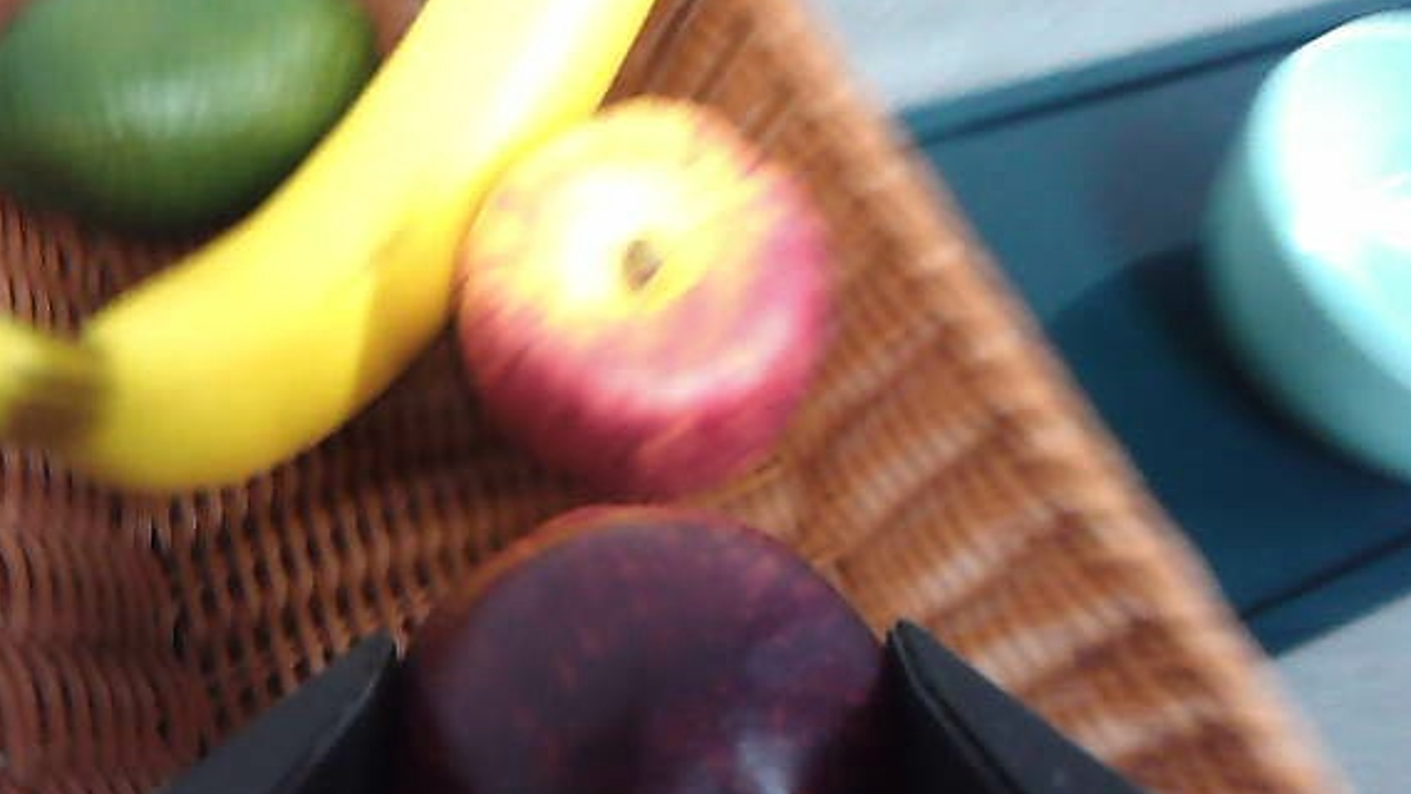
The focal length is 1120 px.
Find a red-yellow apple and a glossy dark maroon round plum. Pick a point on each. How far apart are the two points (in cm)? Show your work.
Red-yellow apple: at (645, 264), depth ≈ 19.4 cm
Glossy dark maroon round plum: at (641, 775), depth ≈ 9.6 cm
Gap in the image plane ≈ 5.5 cm
Depth gap = 19.4 - 9.6 = 9.8 cm
Distance = sqrt(gap in the image plane^2 + depth gap^2) = sqrt(5.5^2 + 9.8^2) = 11.2 cm
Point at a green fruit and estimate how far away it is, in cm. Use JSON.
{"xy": [162, 85], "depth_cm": 21.7}
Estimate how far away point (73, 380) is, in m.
0.15
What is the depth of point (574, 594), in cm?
10.8
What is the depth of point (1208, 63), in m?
0.34
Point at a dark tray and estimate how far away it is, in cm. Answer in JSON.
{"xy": [1082, 172], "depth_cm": 31.6}
